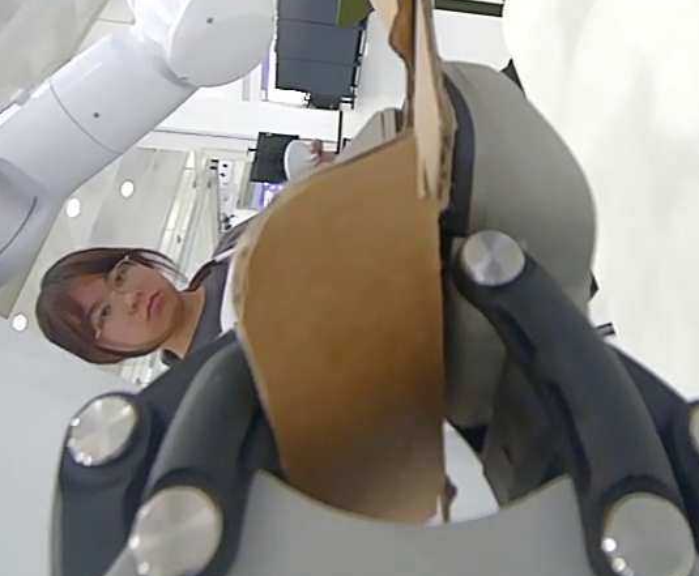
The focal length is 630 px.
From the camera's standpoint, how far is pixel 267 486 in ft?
0.242

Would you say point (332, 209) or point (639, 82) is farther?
point (639, 82)

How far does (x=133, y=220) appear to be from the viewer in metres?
5.903

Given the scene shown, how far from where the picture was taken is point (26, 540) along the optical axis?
1.352 ft

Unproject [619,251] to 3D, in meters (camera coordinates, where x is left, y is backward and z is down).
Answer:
(-0.186, -0.425, -0.022)

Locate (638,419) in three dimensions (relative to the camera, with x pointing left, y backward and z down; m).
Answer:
(-0.032, -0.072, 0.015)

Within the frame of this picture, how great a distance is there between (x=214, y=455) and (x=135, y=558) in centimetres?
1.2

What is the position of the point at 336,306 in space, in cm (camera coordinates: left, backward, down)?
(0.2, -8.6, 0.2)

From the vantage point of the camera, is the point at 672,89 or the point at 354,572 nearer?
the point at 354,572

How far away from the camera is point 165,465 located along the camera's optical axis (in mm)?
74

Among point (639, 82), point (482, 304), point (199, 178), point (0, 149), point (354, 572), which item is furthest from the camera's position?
point (199, 178)

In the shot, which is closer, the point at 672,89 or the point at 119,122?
the point at 672,89

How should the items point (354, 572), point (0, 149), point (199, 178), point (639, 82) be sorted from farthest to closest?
1. point (199, 178)
2. point (0, 149)
3. point (639, 82)
4. point (354, 572)

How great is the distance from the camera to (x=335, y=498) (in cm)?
9.4

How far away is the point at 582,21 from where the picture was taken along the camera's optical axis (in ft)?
1.480

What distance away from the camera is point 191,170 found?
6.100 m

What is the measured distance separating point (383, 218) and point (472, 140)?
2.8 centimetres

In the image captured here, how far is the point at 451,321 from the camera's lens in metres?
0.095

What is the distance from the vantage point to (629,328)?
42.2cm

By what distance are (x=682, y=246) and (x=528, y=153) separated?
289mm

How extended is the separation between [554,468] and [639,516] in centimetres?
1.8

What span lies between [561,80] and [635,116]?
13.8 centimetres

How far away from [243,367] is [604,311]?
42.7cm
